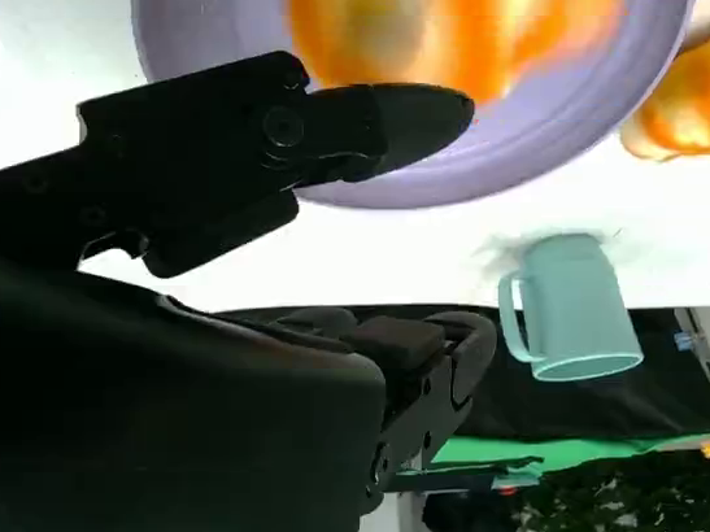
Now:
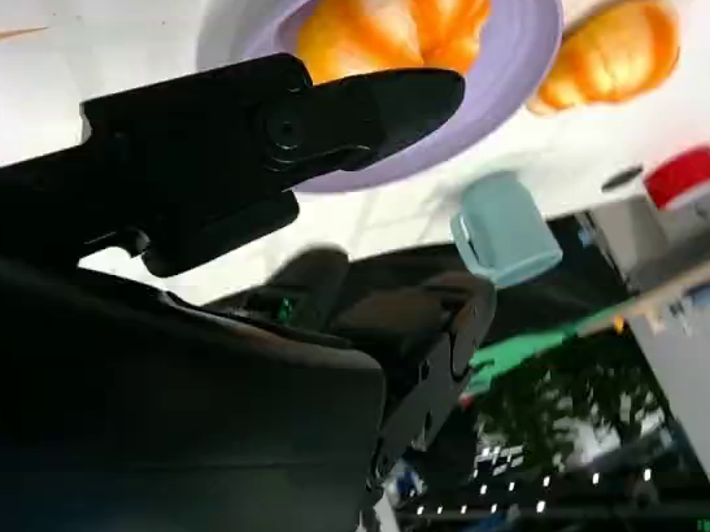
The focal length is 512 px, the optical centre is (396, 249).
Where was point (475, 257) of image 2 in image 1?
[521, 332]
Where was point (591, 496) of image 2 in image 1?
out of view
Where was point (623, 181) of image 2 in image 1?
out of view
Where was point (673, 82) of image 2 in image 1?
out of view
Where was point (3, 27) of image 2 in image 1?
out of view
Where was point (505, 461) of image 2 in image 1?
out of view
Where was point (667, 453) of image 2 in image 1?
out of view
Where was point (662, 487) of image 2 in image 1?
out of view
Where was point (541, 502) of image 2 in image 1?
out of view
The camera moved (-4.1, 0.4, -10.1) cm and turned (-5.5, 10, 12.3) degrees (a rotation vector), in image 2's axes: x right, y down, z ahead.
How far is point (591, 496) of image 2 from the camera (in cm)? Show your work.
Match in image 1: out of view, so can't triangulate
Estimated depth ≈ 399.3 cm
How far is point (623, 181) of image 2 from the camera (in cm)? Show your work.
Match in image 1: out of view, so can't triangulate
Estimated depth ≈ 67.2 cm
